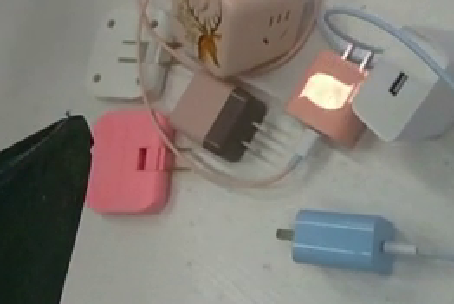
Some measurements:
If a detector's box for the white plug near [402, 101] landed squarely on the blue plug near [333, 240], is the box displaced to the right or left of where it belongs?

left

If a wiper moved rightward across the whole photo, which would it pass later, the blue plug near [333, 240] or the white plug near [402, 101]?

the white plug

